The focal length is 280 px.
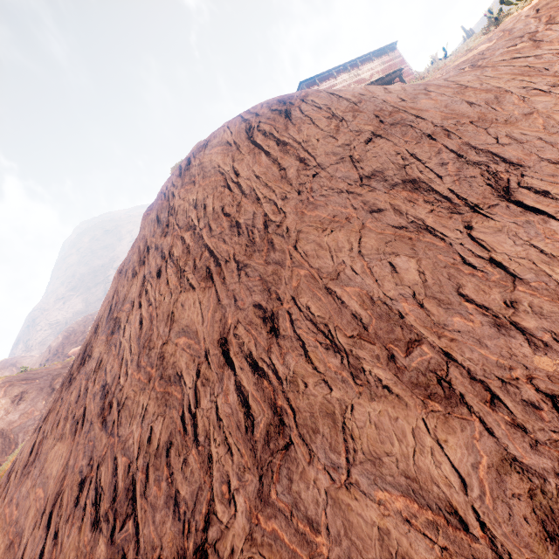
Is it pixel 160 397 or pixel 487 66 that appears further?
pixel 487 66

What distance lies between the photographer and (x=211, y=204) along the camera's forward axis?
598 cm

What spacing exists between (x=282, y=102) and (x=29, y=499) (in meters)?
9.65

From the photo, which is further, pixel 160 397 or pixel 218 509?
pixel 160 397

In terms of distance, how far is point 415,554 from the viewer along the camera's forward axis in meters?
2.08

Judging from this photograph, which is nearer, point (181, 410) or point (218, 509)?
point (218, 509)

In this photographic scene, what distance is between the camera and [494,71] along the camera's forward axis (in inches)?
192

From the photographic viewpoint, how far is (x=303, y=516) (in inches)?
102

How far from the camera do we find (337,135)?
4988mm

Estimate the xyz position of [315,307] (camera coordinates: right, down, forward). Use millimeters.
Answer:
(483, 367, 3727)

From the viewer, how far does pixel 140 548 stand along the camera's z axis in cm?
333

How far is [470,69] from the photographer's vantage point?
549 cm

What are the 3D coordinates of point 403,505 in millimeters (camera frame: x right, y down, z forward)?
(1012, 1849, 2289)

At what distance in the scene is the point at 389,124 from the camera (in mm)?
4734

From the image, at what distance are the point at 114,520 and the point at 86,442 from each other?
79.0 inches

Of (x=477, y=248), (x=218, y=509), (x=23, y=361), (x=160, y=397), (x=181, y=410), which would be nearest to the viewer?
(x=218, y=509)

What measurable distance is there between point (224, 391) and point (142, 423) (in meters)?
1.74

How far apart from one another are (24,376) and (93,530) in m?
30.4

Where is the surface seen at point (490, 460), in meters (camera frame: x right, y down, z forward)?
(1.67, 1.43, 2.21)

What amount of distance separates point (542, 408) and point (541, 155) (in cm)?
325

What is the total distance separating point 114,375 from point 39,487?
2504mm

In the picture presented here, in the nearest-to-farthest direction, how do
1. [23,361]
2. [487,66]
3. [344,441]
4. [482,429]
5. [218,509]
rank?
[482,429]
[344,441]
[218,509]
[487,66]
[23,361]

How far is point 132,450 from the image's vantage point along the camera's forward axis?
14.1ft
